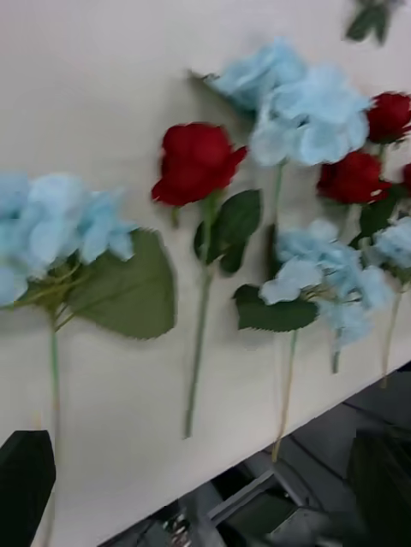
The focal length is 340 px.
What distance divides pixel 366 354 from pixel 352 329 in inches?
9.46

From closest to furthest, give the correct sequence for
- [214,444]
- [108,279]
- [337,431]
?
[108,279] → [214,444] → [337,431]

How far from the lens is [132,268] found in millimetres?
273

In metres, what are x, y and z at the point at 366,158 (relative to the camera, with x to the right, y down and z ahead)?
(0.206, -0.146, 0.422)

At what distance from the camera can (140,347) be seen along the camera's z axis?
32.6 centimetres

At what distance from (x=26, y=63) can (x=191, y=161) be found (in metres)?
0.15

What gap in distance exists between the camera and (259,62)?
311 millimetres

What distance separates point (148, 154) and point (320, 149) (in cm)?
16.2

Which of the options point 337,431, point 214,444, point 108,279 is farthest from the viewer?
point 337,431

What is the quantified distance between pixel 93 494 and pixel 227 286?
0.24 meters

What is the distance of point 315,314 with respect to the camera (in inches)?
12.96

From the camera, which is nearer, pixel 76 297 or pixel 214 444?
pixel 76 297

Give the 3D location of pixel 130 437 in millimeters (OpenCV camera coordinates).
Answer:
(-71, 160, 325)

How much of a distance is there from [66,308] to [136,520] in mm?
231

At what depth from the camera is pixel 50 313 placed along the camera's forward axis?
0.27m

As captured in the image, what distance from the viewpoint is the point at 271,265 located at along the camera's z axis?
404 mm

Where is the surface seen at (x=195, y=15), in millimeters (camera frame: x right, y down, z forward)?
(-8, -267, 342)

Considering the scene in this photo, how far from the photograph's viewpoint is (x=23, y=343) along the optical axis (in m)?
0.27

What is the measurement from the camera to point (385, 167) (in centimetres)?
56.4

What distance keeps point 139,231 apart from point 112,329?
0.09 metres

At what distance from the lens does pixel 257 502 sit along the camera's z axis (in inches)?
24.43

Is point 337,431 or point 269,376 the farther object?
point 337,431

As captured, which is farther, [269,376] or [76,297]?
[269,376]
